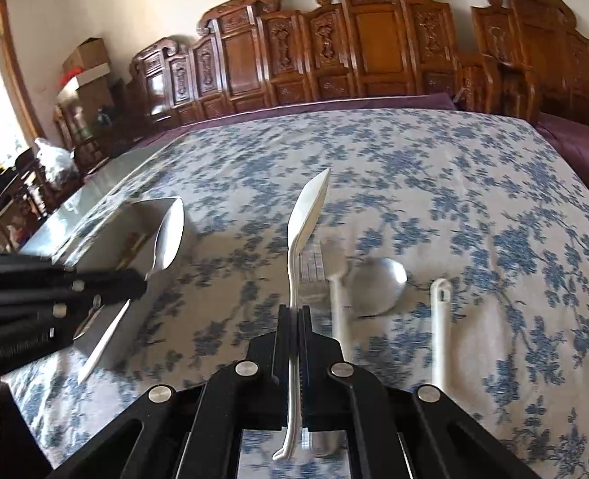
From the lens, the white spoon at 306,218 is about 138 millimeters away.
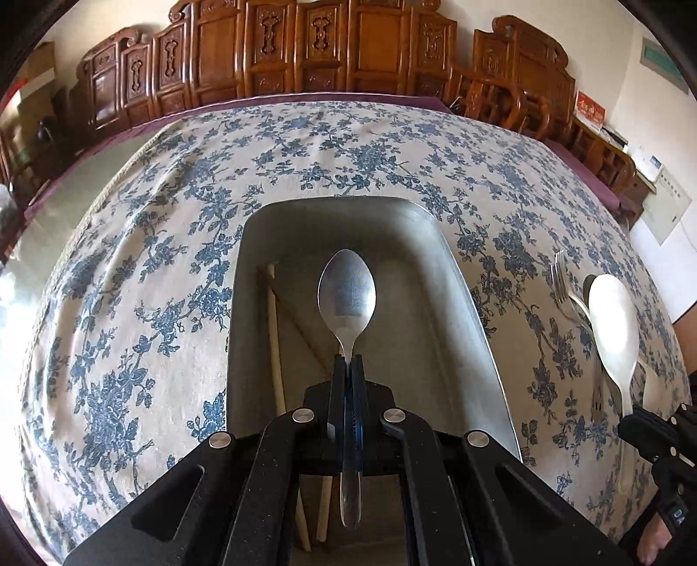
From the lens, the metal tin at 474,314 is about 127 millimeters away.
